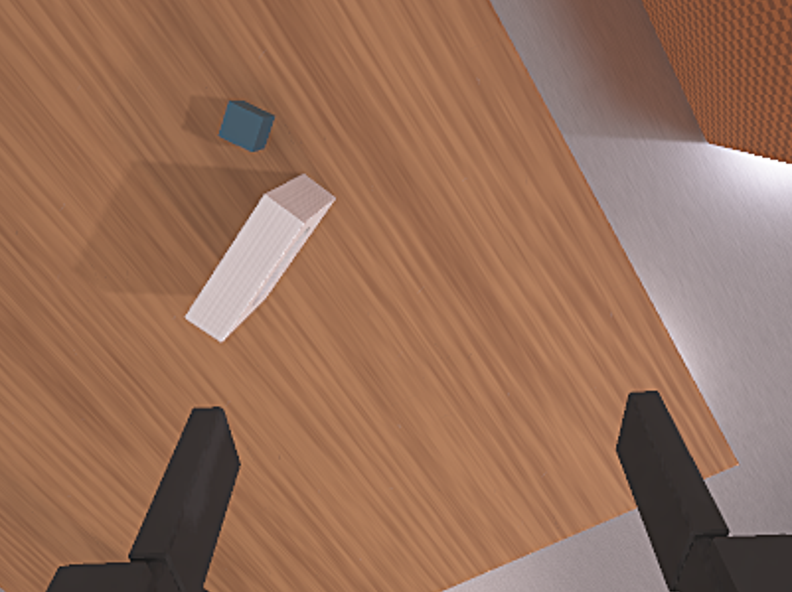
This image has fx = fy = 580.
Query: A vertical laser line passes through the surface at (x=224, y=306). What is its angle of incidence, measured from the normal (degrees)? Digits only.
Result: 0
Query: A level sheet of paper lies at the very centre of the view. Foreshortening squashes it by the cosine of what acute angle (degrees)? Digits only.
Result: 21
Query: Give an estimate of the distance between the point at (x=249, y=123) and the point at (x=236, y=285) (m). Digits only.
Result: 0.10
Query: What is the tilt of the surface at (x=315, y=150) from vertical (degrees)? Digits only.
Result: 90
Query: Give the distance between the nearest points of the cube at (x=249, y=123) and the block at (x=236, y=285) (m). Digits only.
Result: 0.03
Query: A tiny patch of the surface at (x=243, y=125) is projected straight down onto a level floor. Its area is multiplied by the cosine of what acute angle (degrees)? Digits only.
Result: 0
